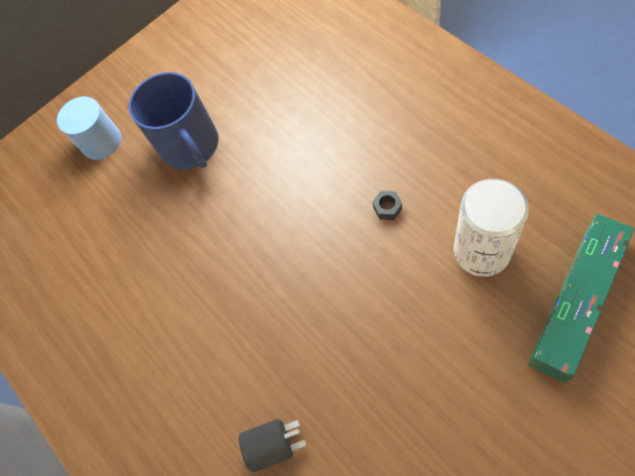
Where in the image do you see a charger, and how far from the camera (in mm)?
(268, 444), 601 mm

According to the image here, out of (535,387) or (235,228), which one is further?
(235,228)

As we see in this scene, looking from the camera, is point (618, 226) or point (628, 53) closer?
point (618, 226)

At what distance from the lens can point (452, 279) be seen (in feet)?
2.250

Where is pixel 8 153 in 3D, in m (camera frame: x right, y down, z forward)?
(-0.460, -0.126, 0.865)

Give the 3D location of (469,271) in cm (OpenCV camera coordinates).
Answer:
(17.7, 3.9, 67.5)

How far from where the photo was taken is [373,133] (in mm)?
784

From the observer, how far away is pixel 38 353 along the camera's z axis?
28.59 inches

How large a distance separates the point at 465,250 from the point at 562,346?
0.139 meters

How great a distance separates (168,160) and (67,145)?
0.178 meters

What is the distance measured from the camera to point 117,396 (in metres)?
0.689

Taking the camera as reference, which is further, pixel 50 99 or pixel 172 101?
pixel 50 99

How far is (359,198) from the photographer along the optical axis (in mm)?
747

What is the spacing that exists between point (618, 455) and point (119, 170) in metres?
0.704

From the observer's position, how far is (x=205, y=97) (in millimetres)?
852

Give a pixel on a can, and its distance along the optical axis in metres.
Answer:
[489,226], 0.576 metres

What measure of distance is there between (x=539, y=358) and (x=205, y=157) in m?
0.491

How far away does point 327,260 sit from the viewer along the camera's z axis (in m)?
0.719

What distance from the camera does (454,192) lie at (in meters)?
0.731
